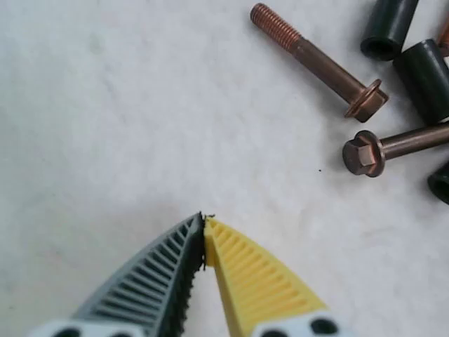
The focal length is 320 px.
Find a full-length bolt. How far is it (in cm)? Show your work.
Location: (367, 152)
Endpoints: (343, 156), (429, 148)
Span in pixels = √((429 - 343)² + (156 - 148)²) = 86 px
Actual span ≈ 3.8 cm
Depth = focal length · actual span / span in pixels = 320 · 3.8 / 86 = 14.1 cm
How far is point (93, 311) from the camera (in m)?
0.083
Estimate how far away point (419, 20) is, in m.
0.161
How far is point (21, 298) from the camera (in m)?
0.151
